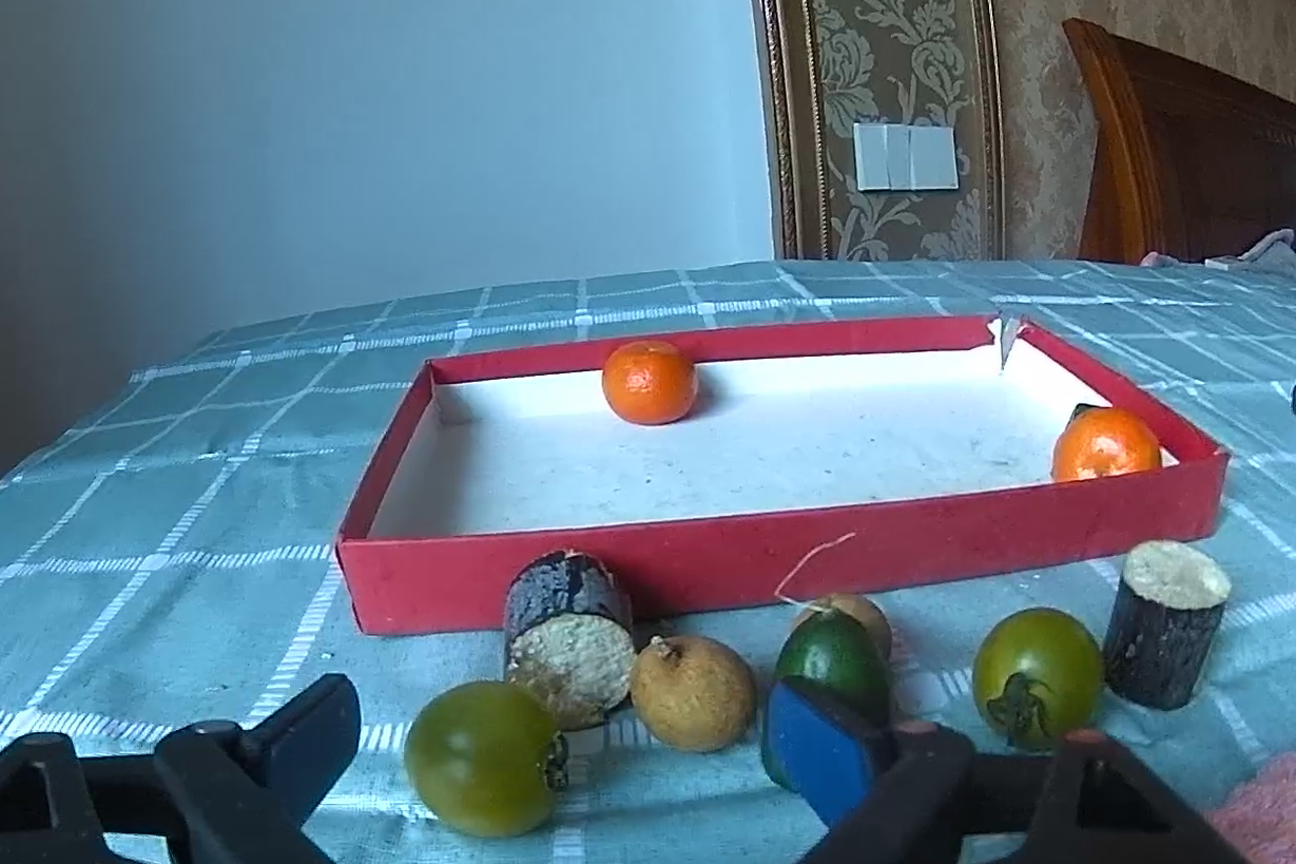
1. Which direction, left or right, should a viewer glance to move from the green tomato at pixel (481, 752) over to the tan round fruit at pixel (692, 686) in this picture?
right
2. If columns are counted from the image's right edge, is the small orange at pixel (651, 386)'s column number minus the dark cut cylinder at pixel (1172, 591)'s positive or negative?
positive
3. Would a stick that only spans the distance from the camera to the small orange at pixel (651, 386) be long enough to touch the dark cut cylinder at pixel (1172, 591) from the camera?
yes
4. If the tan round fruit at pixel (692, 686) and the small orange at pixel (651, 386) swapped places, would the tan round fruit at pixel (692, 686) look bigger to the camera afterward?
no
5. Would moving the gripper leftward in the image take it from the green tomato at pixel (481, 752) toward the tan round fruit at pixel (692, 686)?
no
